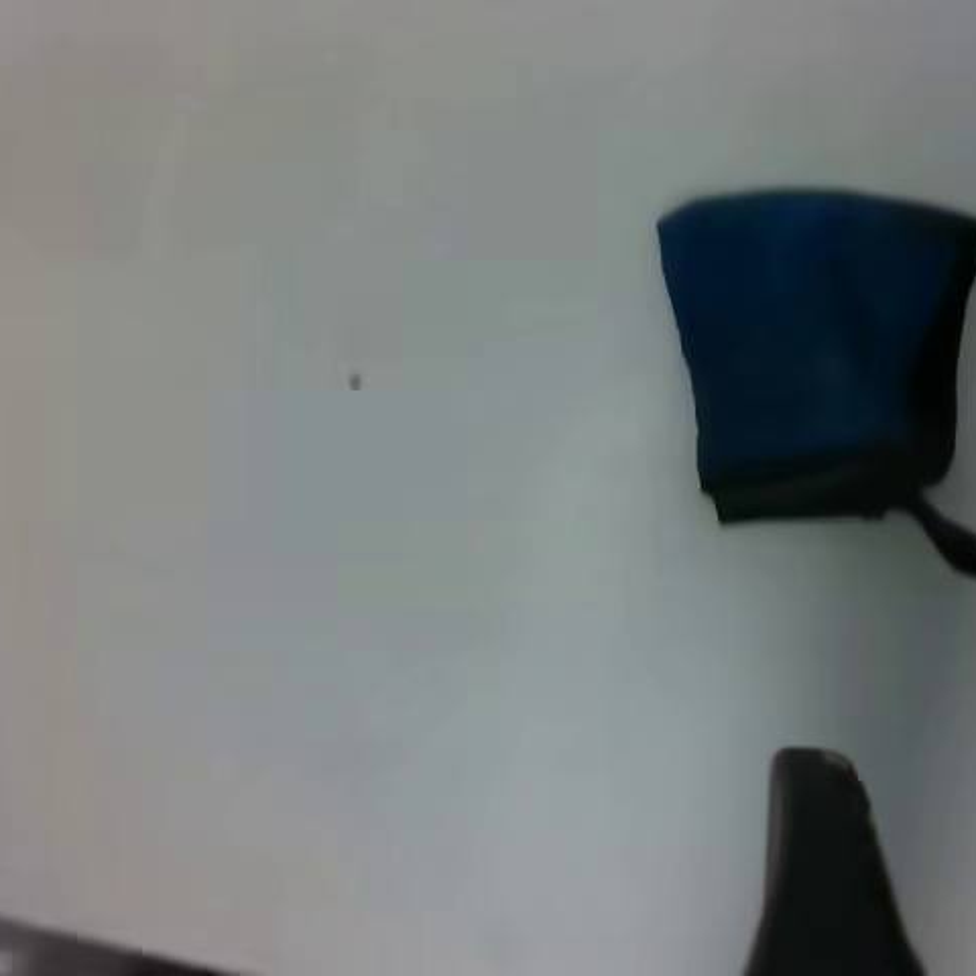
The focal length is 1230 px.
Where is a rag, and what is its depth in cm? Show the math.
Position in the image: (816, 348)
Opposite edges: (822, 190), (832, 517)
Size in pixels = sqrt((832 - 822)^2 + (517 - 190)^2) = 327 px
Actual size: about 11.5 cm
Distance = focal length * actual size / size in pixels = 1230 * 11.5 / 327 = 43.3 cm
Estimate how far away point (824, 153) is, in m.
0.435
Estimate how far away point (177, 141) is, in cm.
45.2
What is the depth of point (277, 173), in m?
0.450
